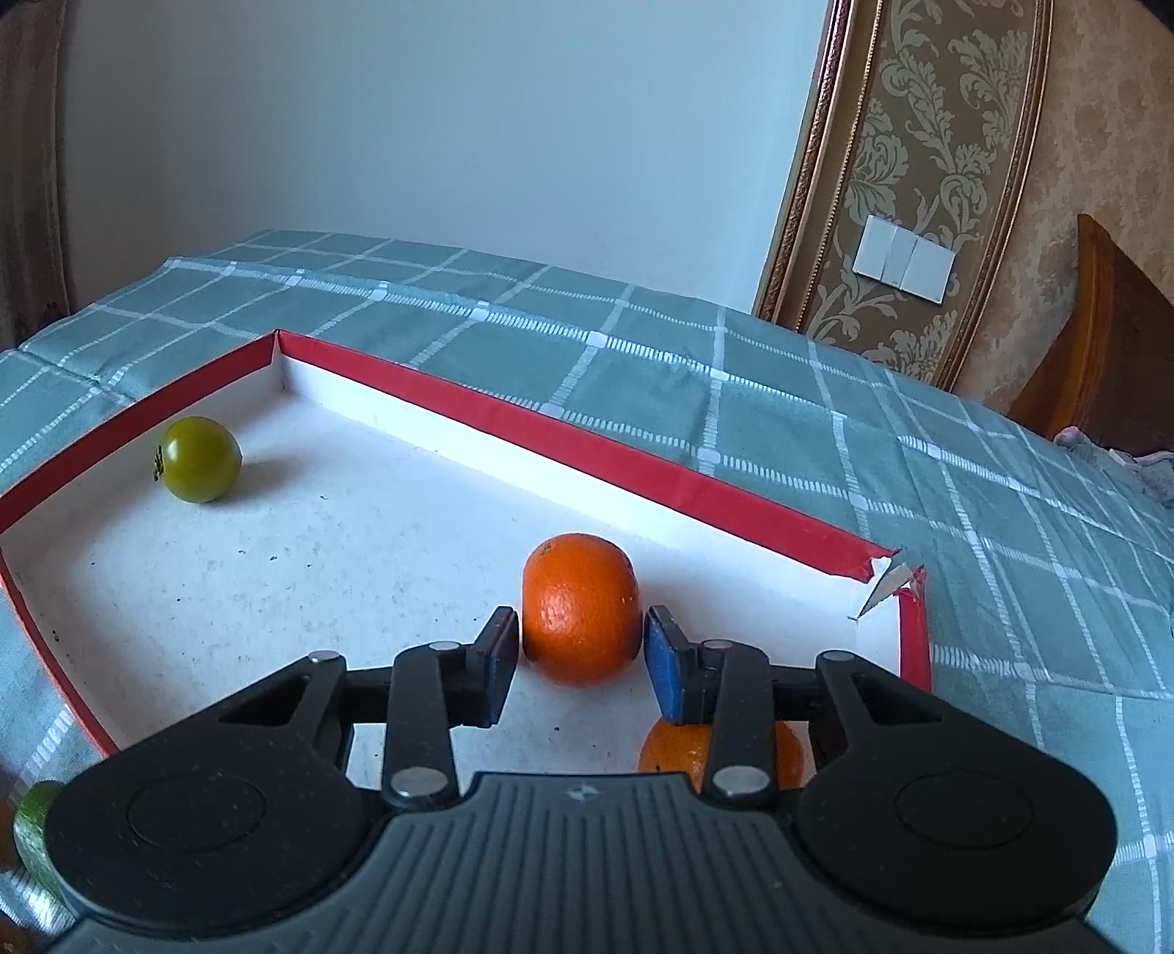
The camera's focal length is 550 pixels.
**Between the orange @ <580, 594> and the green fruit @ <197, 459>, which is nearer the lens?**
the orange

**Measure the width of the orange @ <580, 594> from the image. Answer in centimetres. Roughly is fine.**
3 cm

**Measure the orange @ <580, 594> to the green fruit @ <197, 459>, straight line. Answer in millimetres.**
160 mm

